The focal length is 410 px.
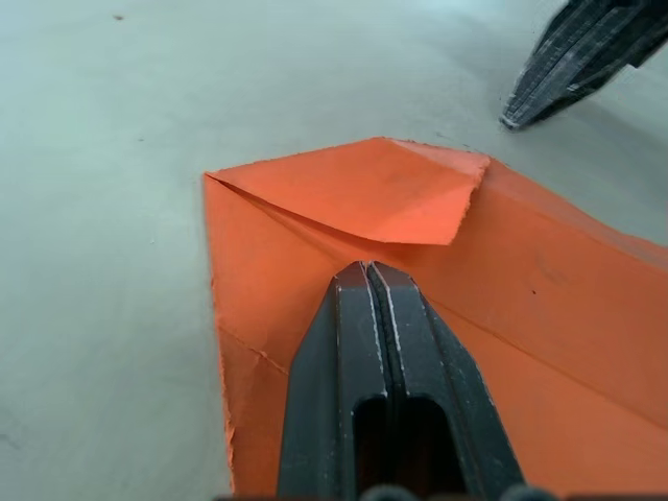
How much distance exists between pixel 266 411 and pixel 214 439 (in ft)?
0.04

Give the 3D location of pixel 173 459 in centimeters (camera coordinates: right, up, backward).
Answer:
(-3.0, -3.9, -7.5)

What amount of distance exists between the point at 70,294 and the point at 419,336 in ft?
0.26

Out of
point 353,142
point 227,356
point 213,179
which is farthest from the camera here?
point 353,142

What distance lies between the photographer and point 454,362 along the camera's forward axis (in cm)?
6.4

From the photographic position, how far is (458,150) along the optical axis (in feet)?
0.46

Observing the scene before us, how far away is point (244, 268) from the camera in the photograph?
0.10m

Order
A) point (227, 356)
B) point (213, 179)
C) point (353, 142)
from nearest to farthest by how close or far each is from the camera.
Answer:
1. point (227, 356)
2. point (213, 179)
3. point (353, 142)

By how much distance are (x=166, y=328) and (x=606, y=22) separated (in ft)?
0.54

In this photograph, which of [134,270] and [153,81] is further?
[153,81]

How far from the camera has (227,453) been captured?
7.6cm

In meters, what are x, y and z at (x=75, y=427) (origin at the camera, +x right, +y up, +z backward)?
(-0.052, -0.036, -0.082)

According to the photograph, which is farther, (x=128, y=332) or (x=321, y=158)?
(x=321, y=158)

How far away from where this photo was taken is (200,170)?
4.67 inches

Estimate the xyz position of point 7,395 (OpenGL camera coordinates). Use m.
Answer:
(-0.068, -0.030, -0.084)

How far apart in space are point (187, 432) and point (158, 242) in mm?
47

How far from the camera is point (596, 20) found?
0.14 metres

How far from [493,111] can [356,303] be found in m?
0.13

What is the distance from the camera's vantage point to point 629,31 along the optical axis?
0.13 meters

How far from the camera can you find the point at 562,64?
0.458 feet

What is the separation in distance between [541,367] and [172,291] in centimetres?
8.9

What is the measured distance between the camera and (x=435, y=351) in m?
0.06

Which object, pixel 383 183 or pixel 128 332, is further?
pixel 383 183
